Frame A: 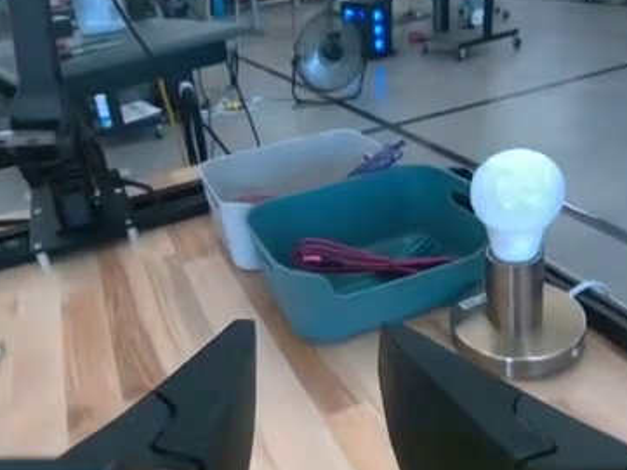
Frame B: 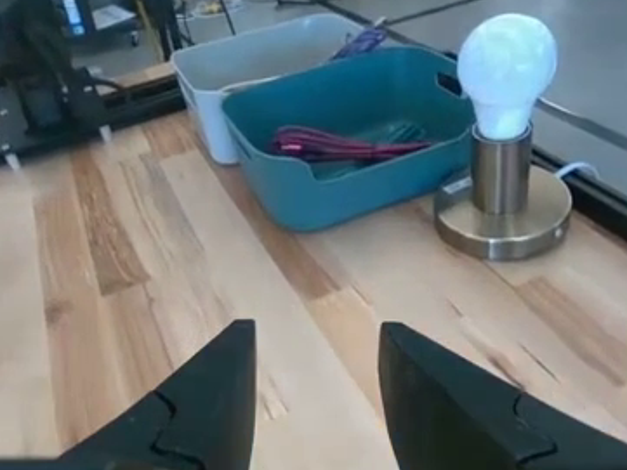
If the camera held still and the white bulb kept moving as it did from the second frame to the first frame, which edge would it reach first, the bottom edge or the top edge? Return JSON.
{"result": "the bottom edge"}

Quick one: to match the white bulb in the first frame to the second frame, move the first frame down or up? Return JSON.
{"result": "up"}

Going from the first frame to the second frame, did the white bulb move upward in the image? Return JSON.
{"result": "yes"}

